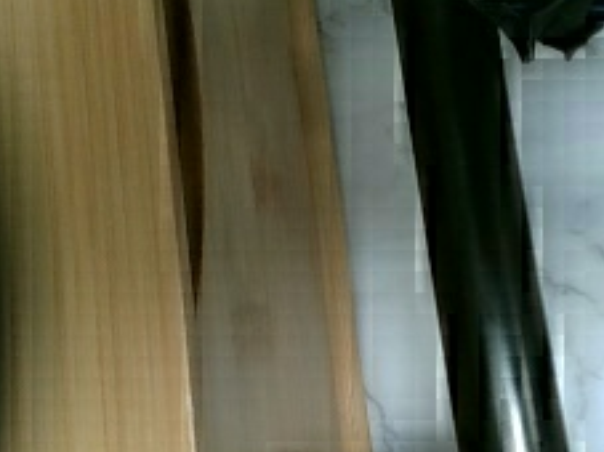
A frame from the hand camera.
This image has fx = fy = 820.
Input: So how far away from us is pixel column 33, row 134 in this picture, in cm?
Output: Roughly 14 cm
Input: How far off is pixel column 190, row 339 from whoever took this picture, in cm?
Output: Roughly 13 cm
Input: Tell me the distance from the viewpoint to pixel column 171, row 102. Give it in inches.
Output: Roughly 5 in
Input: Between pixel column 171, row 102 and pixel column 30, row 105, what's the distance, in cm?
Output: Roughly 2 cm
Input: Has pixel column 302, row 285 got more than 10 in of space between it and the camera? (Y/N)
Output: N
